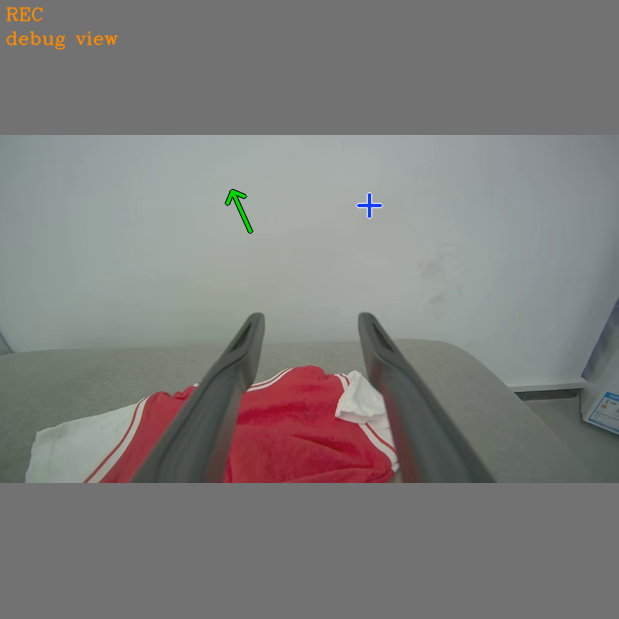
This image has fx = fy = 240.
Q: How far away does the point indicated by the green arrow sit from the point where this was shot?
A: 53.0 cm from the camera.
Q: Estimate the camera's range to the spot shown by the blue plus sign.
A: It's roughly 53.1 cm from the lens.
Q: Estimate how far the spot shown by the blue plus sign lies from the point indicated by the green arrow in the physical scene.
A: Estimated: 31.0 cm.
